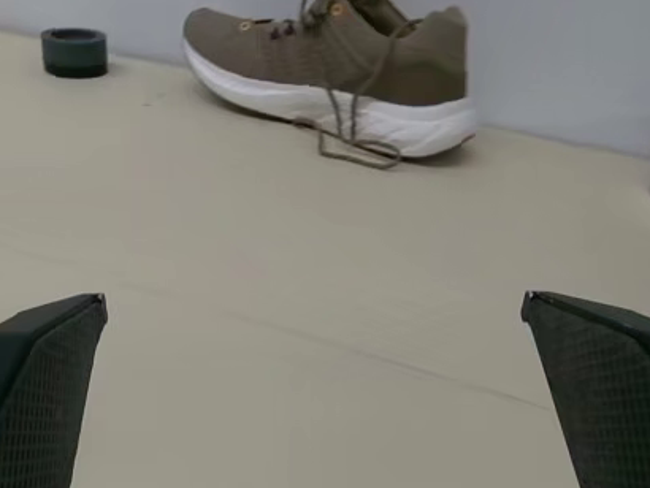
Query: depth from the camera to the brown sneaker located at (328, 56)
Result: 49.5 cm
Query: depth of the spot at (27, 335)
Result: 7.3 cm
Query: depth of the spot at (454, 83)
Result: 48.8 cm
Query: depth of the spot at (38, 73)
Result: 57.2 cm
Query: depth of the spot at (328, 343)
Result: 27.9 cm
